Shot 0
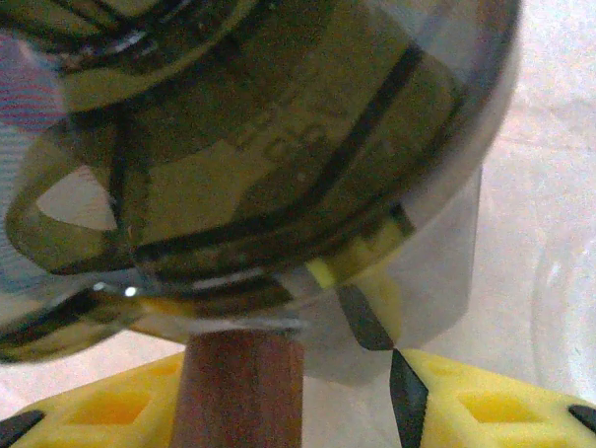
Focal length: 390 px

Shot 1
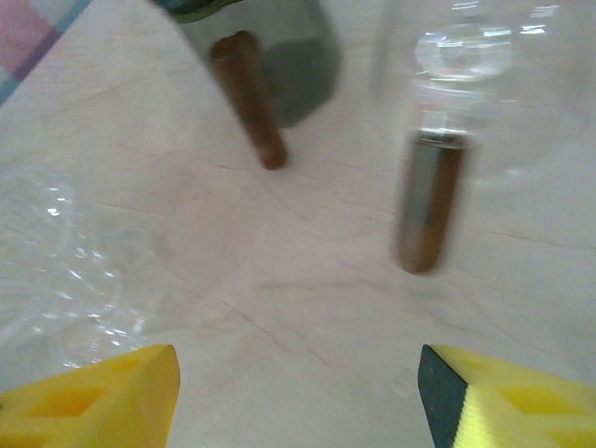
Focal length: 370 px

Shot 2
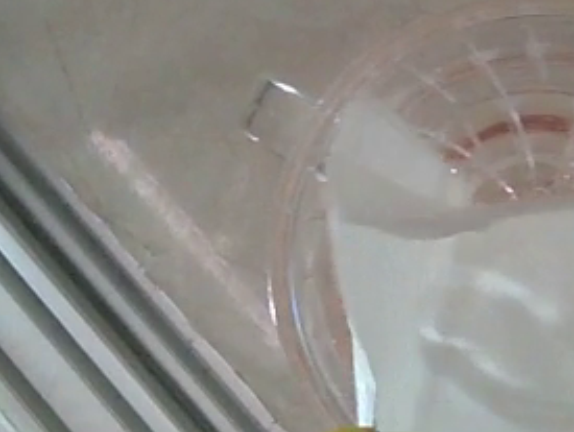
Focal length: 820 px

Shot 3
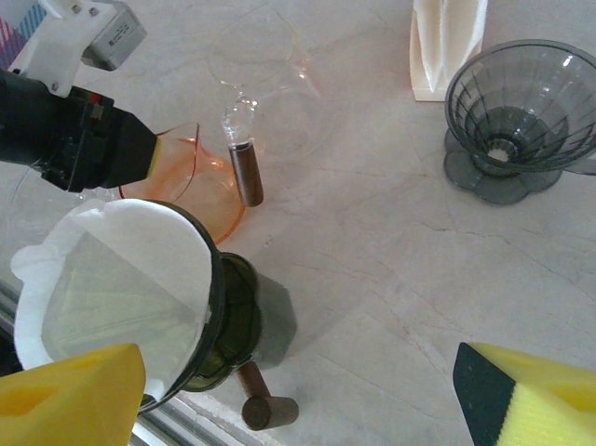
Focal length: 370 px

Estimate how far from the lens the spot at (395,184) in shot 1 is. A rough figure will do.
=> 213 mm
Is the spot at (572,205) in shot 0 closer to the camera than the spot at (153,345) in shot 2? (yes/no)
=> yes
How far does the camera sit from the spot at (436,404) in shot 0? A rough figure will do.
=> 65 mm
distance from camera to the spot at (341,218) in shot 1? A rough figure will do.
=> 216 mm
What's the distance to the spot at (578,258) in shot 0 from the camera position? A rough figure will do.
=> 108 mm
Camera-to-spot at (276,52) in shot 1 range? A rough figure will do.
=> 210 mm
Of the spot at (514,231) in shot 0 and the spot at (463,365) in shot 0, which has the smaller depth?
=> the spot at (463,365) in shot 0
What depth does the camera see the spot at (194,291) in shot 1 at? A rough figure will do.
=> 229 mm
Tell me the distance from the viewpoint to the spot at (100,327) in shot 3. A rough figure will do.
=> 199 mm
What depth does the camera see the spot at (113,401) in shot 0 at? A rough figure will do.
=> 70 mm
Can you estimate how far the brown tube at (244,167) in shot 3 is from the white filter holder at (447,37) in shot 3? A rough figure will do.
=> 210 mm
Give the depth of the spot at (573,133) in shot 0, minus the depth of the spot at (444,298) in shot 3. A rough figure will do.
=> -179 mm
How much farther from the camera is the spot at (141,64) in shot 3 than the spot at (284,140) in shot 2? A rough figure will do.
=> 149 mm
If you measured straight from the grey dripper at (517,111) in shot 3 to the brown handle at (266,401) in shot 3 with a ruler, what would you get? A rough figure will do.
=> 295 mm
